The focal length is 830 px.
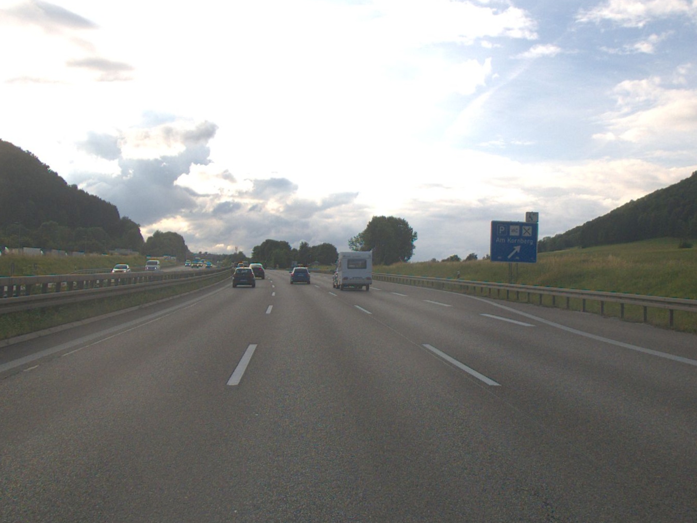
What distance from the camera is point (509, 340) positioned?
58.7 ft

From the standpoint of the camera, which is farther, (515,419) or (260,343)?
(260,343)

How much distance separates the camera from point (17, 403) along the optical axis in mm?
9506

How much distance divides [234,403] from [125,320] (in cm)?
1590

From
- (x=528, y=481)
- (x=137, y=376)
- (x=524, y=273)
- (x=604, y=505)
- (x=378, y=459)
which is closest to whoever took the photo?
(x=604, y=505)

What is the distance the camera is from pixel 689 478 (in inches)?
243

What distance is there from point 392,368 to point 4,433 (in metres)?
6.44

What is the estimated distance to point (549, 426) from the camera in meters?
8.17

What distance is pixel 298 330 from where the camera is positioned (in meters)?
20.7

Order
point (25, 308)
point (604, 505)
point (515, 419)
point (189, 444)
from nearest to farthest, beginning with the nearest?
point (604, 505), point (189, 444), point (515, 419), point (25, 308)

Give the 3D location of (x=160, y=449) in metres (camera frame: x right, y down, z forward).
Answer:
(-1.61, 1.54, 7.09)

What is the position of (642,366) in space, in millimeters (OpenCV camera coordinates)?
(4656, 1583, 13289)

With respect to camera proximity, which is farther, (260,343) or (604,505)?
(260,343)

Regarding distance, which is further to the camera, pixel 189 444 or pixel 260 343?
pixel 260 343

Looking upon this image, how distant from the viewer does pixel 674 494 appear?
5.68 meters

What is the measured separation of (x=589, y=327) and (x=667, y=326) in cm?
242

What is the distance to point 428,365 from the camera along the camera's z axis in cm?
1333

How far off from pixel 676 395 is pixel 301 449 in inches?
211

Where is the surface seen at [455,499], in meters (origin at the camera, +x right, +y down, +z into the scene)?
(0.71, 1.51, 5.57)

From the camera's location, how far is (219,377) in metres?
11.8

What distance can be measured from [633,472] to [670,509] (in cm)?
95

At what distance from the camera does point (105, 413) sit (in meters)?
8.93

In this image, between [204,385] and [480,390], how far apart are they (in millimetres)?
3600
